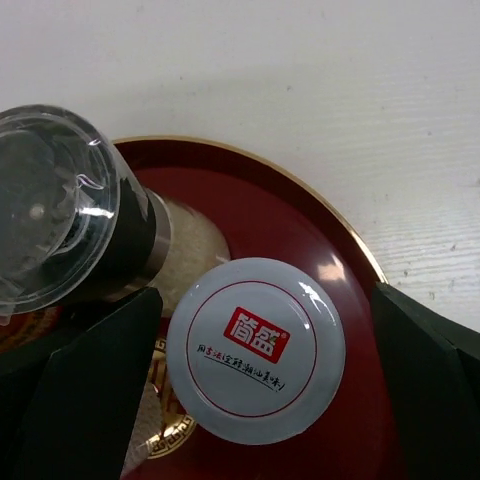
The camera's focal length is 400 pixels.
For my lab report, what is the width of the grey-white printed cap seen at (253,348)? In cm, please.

6.0 cm

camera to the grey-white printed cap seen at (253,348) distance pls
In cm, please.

13.1 cm

